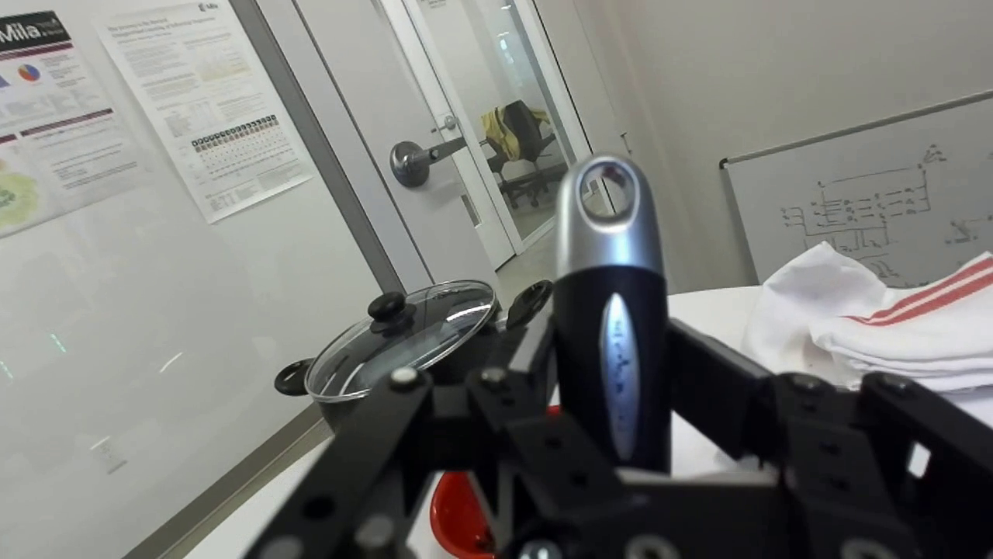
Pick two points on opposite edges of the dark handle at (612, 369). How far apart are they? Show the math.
Real span ≈ 2.7 cm
Endpoints: (559, 372), (661, 367)
Span in the image = √((661 − 559)² + (372 − 367)²) = 102 px
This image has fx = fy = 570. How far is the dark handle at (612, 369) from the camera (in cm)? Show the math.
Distance = focal length × real span / span in the image = 570 × 2.7 / 102 = 15.1 cm
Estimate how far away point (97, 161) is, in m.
2.134
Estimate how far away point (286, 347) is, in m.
2.562
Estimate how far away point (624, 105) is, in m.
1.957
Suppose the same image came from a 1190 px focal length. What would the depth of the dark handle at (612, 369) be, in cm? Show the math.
Distance = focal length × real span / span in the image = 1190 × 2.7 / 102 = 31.5 cm
